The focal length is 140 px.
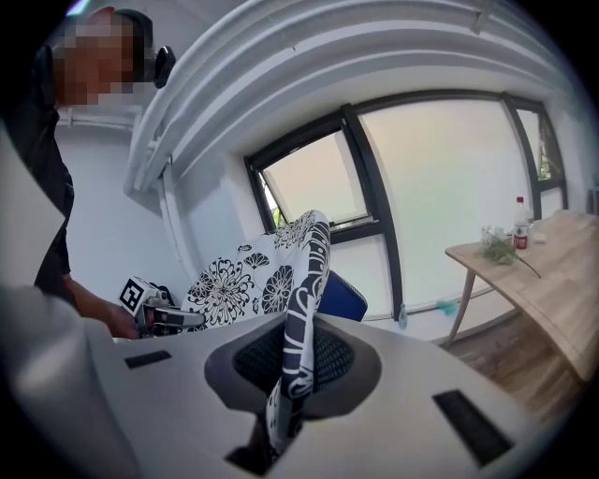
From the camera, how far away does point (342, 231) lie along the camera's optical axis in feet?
3.291

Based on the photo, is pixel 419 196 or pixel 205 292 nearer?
pixel 205 292

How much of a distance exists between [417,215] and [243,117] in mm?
1322

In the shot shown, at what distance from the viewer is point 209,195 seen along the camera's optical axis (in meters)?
0.976

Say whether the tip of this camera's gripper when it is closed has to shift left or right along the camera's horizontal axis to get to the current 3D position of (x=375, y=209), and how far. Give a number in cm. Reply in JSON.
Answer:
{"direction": "right", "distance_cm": 51.3}

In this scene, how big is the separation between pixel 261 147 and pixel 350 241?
3.358 feet

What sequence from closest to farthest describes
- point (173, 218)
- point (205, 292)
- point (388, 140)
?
point (205, 292), point (388, 140), point (173, 218)

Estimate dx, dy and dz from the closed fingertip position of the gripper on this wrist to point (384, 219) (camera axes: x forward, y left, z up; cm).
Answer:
(73.5, -55.5, 17.1)

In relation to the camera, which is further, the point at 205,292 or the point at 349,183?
the point at 349,183

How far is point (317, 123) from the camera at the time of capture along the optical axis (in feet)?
2.741

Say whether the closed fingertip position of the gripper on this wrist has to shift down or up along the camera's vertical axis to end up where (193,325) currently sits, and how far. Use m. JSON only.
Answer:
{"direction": "down", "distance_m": 0.125}

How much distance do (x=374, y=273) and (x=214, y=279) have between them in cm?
105.4

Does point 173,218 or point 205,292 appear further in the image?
point 173,218

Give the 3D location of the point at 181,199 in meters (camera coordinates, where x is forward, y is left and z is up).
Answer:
(1.129, 1.174, 0.373)

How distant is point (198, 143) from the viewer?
841 mm

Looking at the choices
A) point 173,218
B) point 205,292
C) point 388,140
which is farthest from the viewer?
point 173,218

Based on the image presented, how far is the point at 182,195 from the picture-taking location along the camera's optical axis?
111.2 cm

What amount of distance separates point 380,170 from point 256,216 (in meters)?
0.958

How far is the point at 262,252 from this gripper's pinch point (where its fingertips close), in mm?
152

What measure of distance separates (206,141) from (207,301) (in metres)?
1.176

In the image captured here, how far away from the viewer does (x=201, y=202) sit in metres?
1.029

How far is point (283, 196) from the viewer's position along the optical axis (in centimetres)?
117.9

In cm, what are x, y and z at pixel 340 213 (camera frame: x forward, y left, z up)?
(104.3, -30.4, 18.0)

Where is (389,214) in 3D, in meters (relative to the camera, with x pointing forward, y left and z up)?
(0.823, -0.581, 0.148)

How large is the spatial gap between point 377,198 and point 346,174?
289mm

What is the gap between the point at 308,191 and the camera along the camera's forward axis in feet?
3.571

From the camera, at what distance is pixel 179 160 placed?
3.037 feet
